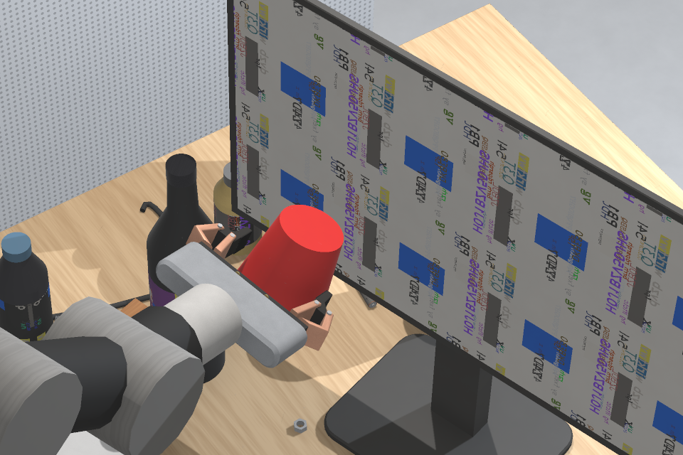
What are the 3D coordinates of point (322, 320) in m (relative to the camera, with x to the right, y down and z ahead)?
(-0.017, 0.084, 2.157)

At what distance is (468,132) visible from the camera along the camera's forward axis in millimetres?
2159

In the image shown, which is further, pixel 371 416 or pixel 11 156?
pixel 11 156

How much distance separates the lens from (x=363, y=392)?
2.52 meters

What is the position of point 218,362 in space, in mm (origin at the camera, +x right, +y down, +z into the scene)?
(-129, 142, 2530)

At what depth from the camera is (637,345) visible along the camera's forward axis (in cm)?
218.4

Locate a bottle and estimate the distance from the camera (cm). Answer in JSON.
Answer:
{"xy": [23, 290], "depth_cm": 246.3}

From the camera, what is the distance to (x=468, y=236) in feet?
7.40

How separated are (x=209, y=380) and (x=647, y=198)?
65.6 cm

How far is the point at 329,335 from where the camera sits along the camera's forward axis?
2581 mm

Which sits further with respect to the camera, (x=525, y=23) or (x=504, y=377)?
(x=525, y=23)

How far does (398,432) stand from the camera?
2485 mm

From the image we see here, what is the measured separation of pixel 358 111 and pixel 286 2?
0.405 ft

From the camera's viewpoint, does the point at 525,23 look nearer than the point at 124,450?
No

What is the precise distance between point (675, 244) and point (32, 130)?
45.25 inches

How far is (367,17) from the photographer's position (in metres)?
3.23

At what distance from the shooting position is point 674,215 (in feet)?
6.69

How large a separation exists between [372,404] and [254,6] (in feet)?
1.57
